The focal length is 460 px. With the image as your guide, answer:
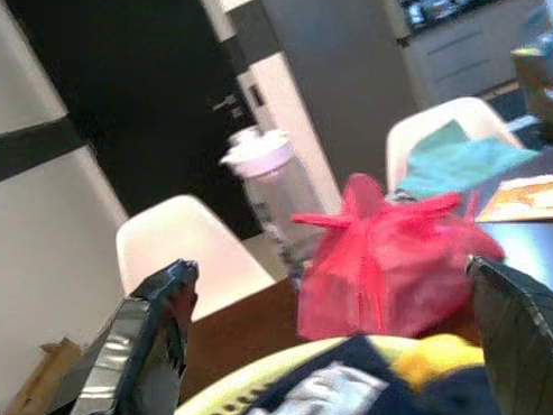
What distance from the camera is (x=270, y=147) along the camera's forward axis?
533mm

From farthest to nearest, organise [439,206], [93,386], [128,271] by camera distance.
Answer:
[128,271] > [439,206] > [93,386]

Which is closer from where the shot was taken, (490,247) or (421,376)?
(421,376)

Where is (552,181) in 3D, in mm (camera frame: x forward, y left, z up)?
(579, -359, 34)

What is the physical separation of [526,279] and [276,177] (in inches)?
18.14

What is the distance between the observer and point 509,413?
87mm

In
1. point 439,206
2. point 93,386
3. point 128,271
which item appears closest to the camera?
point 93,386

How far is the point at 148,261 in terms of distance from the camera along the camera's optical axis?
3.946 ft

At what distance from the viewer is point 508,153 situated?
913mm

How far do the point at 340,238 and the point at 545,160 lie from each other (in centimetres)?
37.6

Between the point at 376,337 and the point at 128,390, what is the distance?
10.82 inches

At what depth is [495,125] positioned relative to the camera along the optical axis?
1.000m

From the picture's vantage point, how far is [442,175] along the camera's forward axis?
92.5cm

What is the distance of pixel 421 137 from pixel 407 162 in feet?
0.331

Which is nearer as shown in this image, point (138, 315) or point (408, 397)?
point (138, 315)

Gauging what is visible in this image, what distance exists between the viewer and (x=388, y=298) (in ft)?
1.423

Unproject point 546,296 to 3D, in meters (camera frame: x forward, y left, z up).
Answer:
(0.082, -0.050, -0.016)

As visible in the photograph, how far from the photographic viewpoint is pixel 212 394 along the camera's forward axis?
0.367 meters

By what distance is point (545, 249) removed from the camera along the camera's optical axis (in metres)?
0.470

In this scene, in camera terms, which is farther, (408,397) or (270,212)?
(270,212)

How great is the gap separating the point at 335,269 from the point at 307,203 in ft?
0.358

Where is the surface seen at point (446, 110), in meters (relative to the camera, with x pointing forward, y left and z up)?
(1.080, -0.410, 0.234)

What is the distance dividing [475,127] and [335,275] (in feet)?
2.418
